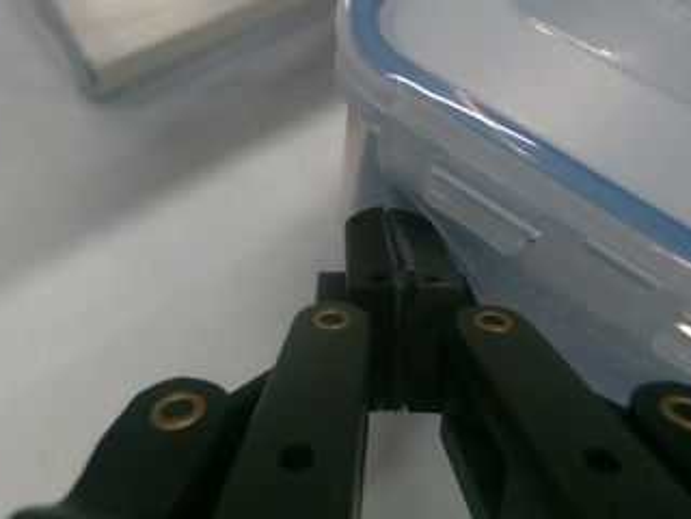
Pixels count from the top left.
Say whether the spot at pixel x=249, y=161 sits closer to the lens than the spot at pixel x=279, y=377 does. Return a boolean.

false

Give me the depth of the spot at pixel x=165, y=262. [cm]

13

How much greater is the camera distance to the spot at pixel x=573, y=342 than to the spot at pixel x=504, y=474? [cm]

3

